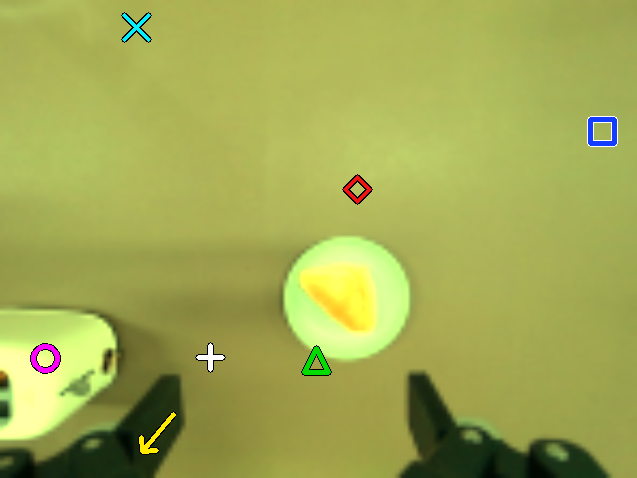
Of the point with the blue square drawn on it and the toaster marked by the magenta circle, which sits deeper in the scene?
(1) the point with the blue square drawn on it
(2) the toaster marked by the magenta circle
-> 1
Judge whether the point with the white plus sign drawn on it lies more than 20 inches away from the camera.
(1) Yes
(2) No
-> 1
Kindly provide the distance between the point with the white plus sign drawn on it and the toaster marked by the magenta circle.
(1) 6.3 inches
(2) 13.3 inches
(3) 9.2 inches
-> 3
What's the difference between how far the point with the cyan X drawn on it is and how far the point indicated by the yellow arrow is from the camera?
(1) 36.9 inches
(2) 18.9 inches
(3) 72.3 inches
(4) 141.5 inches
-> 2
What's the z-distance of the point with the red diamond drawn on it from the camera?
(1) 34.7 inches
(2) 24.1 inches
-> 2
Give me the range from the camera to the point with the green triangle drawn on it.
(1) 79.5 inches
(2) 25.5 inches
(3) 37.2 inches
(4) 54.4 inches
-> 2
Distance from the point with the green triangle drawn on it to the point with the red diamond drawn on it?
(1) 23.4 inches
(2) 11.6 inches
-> 2
